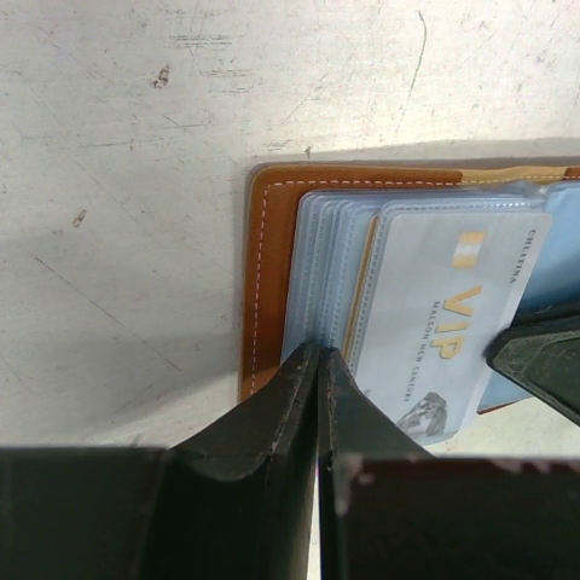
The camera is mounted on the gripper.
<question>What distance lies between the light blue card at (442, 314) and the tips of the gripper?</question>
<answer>Around 39 mm.</answer>
